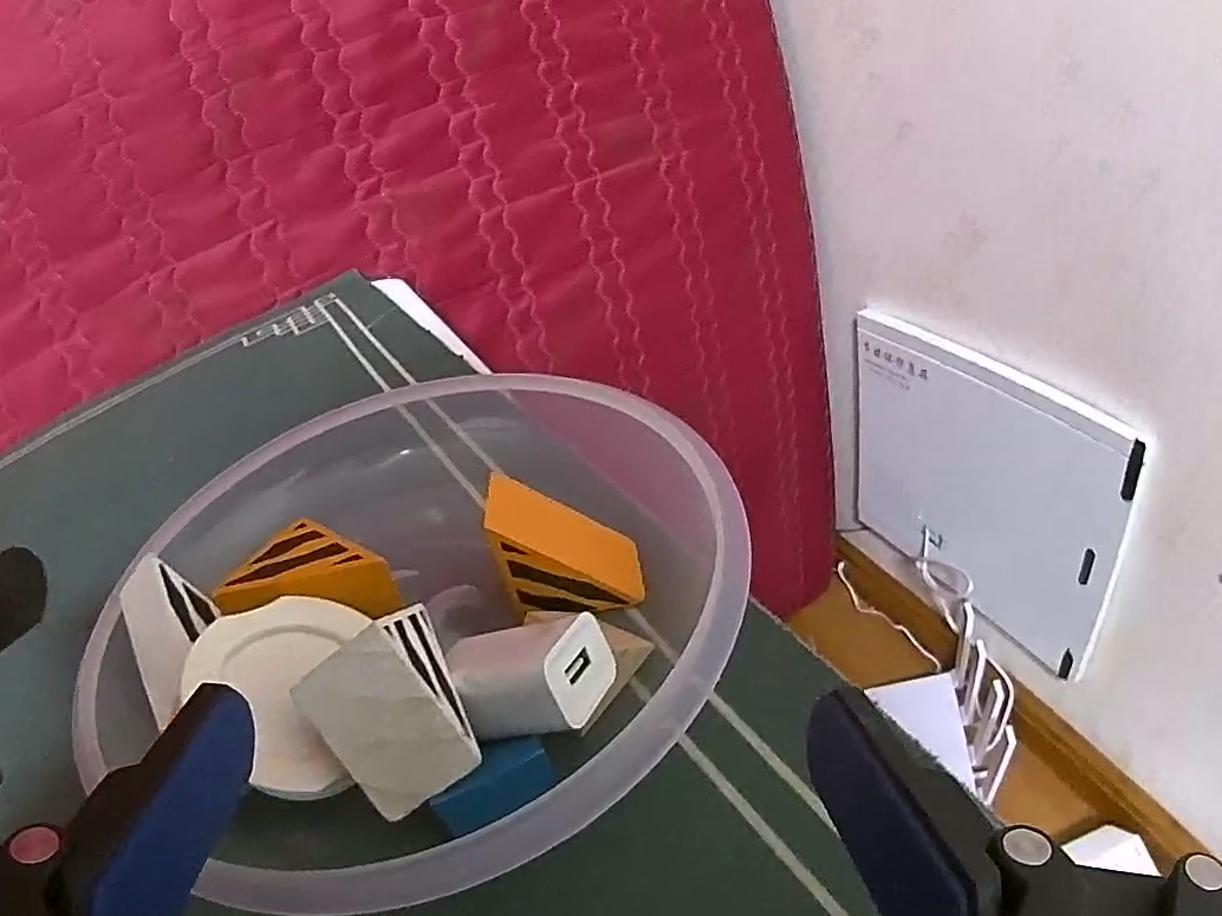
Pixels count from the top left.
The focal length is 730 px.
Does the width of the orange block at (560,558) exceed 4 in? no
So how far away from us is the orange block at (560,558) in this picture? 8.7 in
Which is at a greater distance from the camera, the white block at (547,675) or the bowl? the bowl
